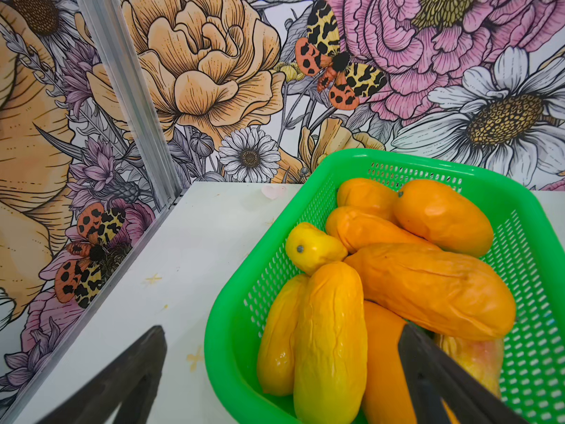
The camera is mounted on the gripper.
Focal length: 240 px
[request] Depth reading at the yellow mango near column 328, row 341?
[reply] 17.8 cm
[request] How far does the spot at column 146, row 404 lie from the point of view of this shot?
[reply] 8.5 cm
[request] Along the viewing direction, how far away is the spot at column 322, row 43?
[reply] 34.9 cm
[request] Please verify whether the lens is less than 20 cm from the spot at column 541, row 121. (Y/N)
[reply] N
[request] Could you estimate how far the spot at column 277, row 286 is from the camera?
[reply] 25.8 cm
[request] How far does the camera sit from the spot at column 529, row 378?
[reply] 18.5 cm
